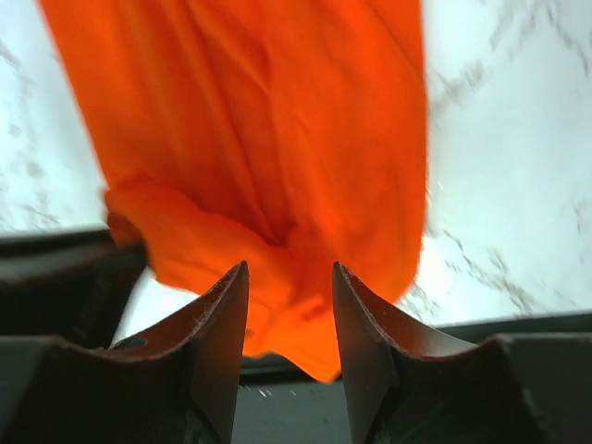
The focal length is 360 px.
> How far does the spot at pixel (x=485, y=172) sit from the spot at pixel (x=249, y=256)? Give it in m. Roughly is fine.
0.15 m
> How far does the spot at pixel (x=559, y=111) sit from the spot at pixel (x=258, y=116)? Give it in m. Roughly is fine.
0.17 m
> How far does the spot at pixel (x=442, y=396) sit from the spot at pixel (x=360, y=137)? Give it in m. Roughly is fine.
0.19 m
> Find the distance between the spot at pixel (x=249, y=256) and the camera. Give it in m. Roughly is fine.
0.20 m
